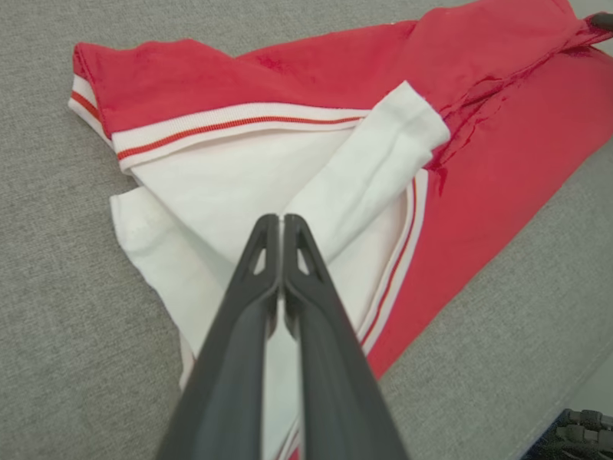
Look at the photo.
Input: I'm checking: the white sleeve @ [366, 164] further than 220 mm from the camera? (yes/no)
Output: no
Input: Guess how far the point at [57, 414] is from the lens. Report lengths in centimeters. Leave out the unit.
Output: 12.9
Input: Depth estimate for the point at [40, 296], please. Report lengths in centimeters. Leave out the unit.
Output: 13.9
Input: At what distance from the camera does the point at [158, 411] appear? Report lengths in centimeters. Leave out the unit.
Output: 14.2
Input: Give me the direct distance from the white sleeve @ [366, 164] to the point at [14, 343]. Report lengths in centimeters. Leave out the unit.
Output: 15.8
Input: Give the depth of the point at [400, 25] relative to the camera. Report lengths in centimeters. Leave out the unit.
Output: 25.1
